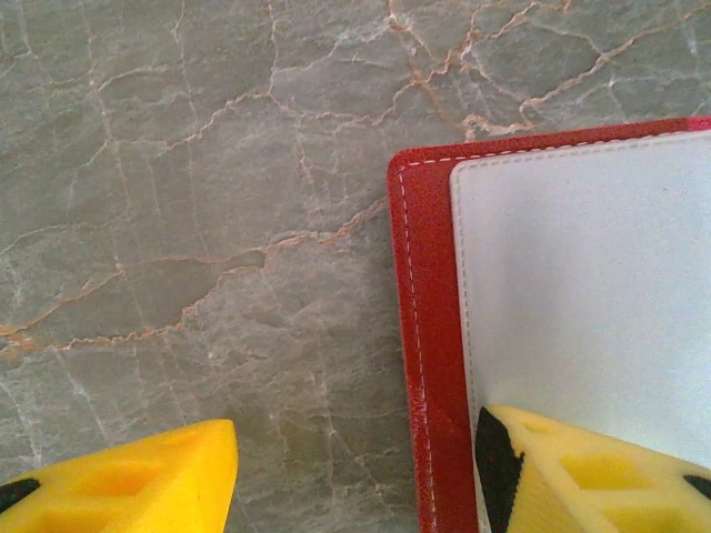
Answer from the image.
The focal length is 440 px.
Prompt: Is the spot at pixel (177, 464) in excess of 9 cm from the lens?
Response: No.

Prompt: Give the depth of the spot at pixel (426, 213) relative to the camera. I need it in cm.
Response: 9.1 cm.

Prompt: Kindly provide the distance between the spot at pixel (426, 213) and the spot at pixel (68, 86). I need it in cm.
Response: 9.2 cm.

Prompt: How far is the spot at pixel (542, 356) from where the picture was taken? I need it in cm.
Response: 8.9 cm.

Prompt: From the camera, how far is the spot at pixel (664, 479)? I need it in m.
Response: 0.061 m.

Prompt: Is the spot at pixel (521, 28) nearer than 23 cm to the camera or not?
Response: Yes.

